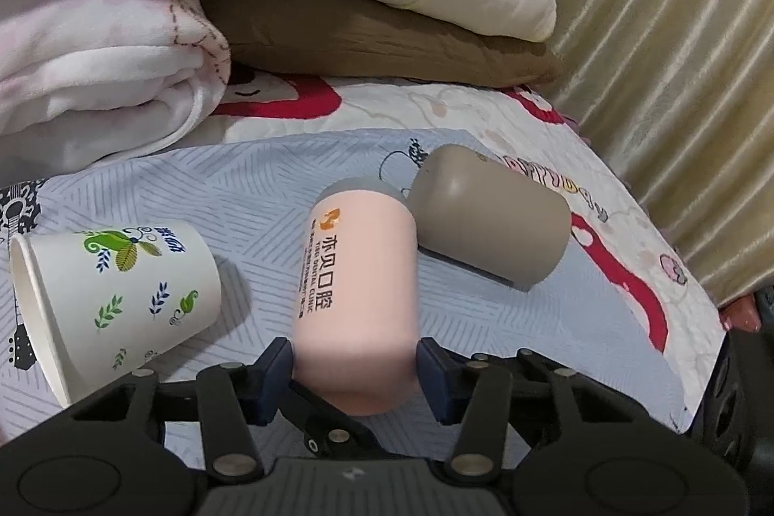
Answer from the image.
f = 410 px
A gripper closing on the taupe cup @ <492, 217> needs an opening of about 8 cm.
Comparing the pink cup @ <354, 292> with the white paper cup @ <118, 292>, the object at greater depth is the pink cup.
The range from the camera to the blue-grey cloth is 27 cm.
